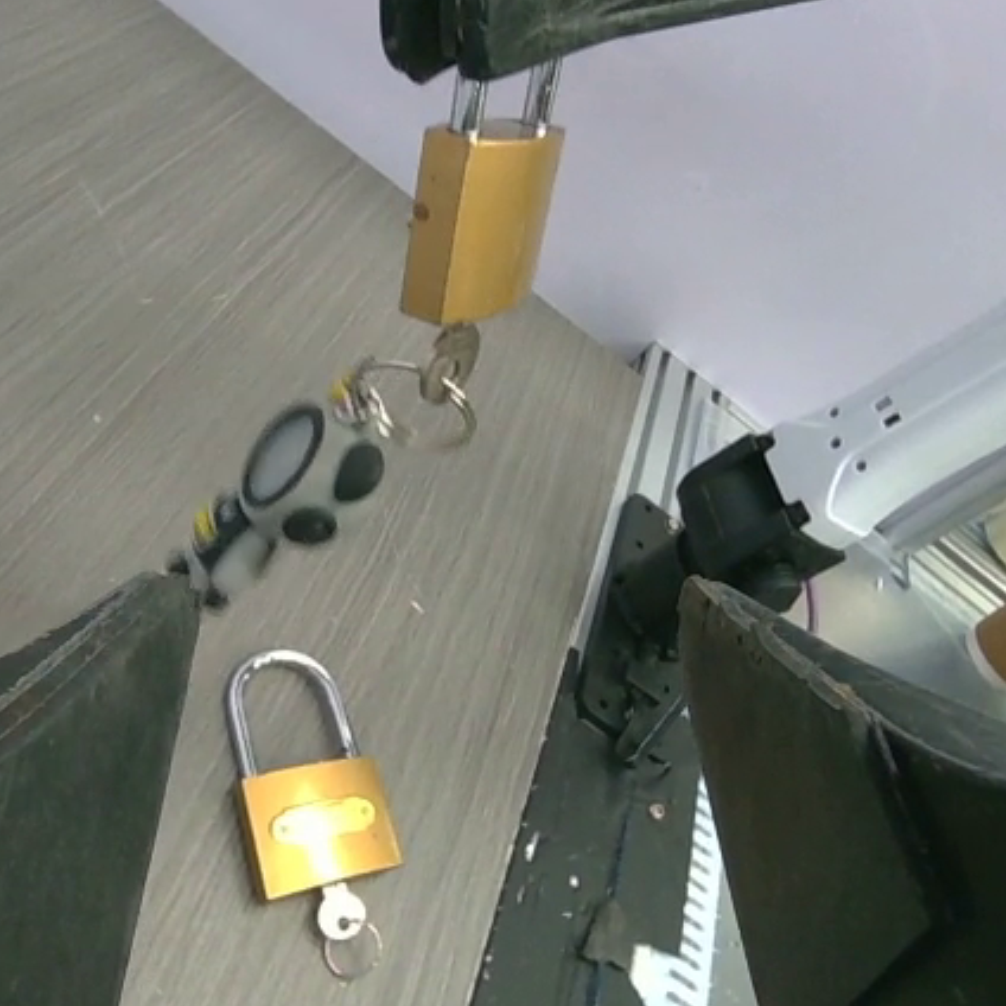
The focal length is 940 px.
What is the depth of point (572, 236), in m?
0.79
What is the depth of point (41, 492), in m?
0.43
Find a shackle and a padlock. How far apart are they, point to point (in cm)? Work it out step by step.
Shackle: pixel (278, 658), depth ≈ 44.1 cm
Padlock: pixel (316, 819), depth ≈ 39.4 cm
Offset in the image plane ≈ 6.5 cm
Depth offset = 44.1 - 39.4 = 4.7 cm
Distance = √(offset in the image plane² + depth offset²) = √(6.5² + 4.7²) = 8.0 cm
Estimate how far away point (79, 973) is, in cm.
10.1
